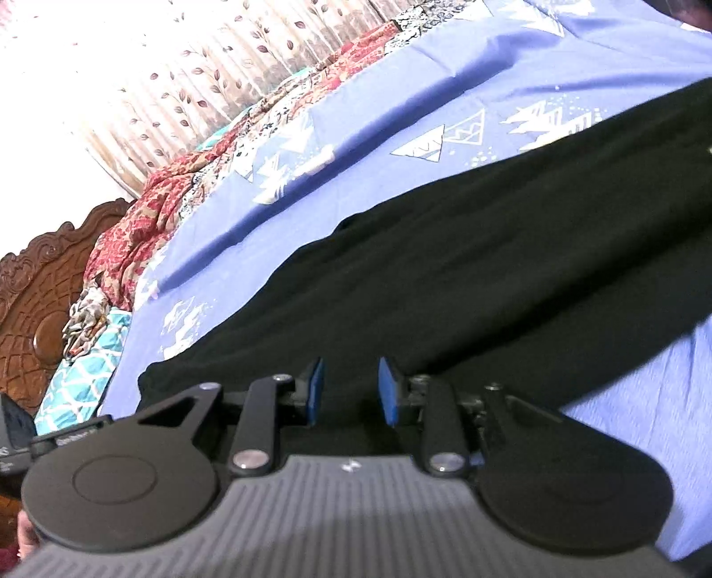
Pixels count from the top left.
1. Next, the distance between point (599,90) and point (422,46). I need it in m. A rough figure will do.
about 0.35 m
2. Next: point (422,46) or point (447,161), which is closer to the camera?
point (447,161)
3. How distant is point (332,97) from point (392,24), in m? A rough figure will do.
about 0.36 m
